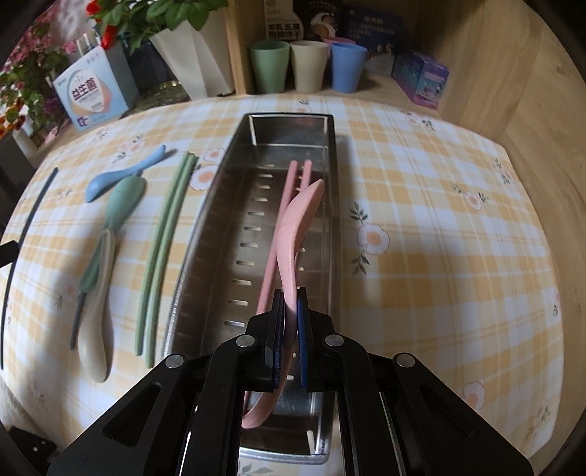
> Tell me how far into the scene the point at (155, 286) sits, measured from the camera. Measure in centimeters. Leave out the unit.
16.3
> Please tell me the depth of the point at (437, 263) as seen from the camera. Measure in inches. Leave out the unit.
6.7
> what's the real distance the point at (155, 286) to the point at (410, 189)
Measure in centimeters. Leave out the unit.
26.4
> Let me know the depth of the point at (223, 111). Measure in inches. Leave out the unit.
11.6
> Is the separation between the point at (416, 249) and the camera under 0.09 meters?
Nope.
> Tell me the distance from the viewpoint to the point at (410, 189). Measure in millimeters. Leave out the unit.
213
